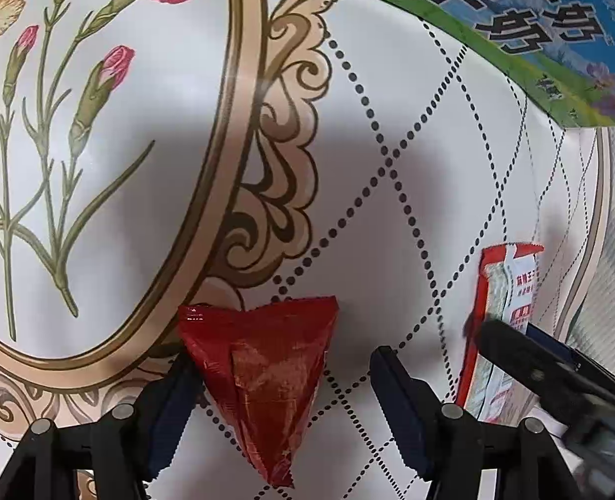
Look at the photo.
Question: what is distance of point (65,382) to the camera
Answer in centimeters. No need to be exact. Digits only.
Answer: 8

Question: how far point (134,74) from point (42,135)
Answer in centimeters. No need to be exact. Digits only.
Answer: 4

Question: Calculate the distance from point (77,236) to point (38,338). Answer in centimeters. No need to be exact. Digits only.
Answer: 5

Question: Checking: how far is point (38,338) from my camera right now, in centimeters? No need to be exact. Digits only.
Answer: 8

